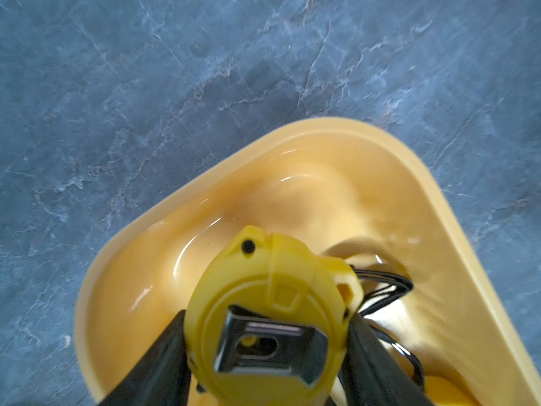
Input: Measure the sideways offset of the tape measure seen at column 266, row 274 from the jaws. [centimeters]
Output: Around 0.1 centimeters to the right.
Input: In the tool frame, what's the up-or-down component of the offset to the tape measure seen at column 266, row 274 from the tool axis (centimeters)?
Output: Roughly 3.5 centimeters up.
Input: Checking: how far is the tape measure seen at column 266, row 274 from my camera right now (centimeters)?
Output: Somewhere near 7.2 centimeters.
